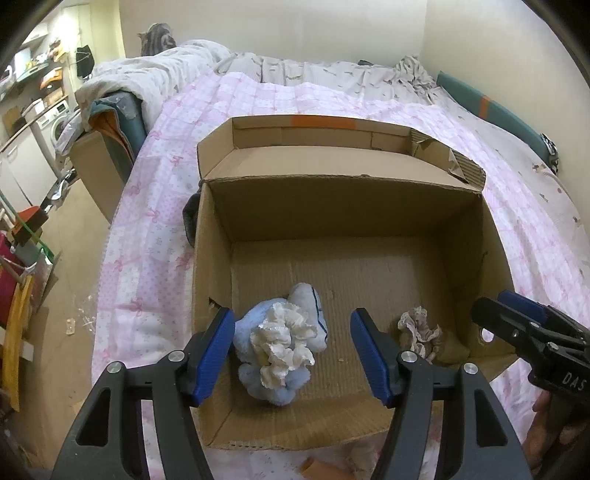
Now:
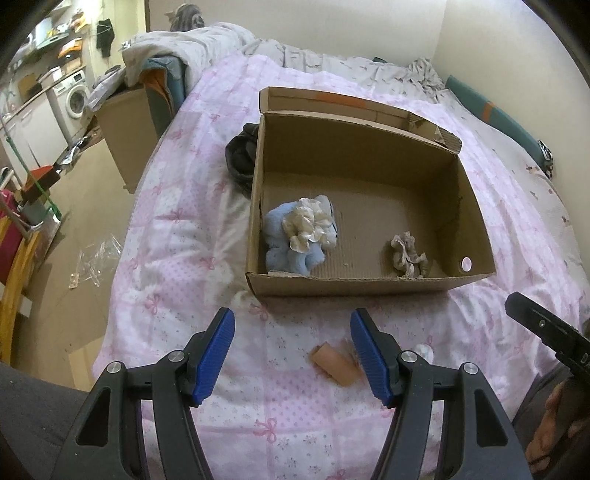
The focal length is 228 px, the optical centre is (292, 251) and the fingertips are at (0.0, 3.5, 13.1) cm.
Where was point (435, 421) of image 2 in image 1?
out of view
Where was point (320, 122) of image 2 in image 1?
[288, 181]
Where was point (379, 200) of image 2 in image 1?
[381, 262]
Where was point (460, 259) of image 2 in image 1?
[480, 327]
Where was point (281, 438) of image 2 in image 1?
out of view
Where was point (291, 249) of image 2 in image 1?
[263, 383]
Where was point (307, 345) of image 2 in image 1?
[296, 460]
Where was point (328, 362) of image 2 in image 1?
[320, 475]
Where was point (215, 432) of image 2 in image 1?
out of view
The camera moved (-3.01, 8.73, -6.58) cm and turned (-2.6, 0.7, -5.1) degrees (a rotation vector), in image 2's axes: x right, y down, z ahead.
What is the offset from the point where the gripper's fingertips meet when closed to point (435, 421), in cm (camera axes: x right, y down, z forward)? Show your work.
In image 1: out of view, so can't triangulate
Estimated depth ≈ 16.1 cm
Right of the camera ≈ 15.9 cm
Down from the camera ≈ 19.0 cm
Offset = (right, down, depth) - fingertips = (15.9, 19.0, 16.1) - (0.0, 3.5, 13.1) = (15.9, 15.5, 3.0) cm
Would closing now pinch that exact spot? no
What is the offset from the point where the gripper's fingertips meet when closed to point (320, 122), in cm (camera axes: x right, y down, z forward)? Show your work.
In image 1: (288, 181)
Lens distortion: too large to triangulate
Estimated depth ≈ 22.7 cm
Right of the camera ≈ 3.1 cm
Down from the camera ≈ -14.6 cm
Offset = (right, down, depth) - fingertips = (3.1, -14.6, 22.7) - (0.0, 3.5, 13.1) = (3.1, -18.1, 9.6) cm
Would closing now pinch that exact spot? no
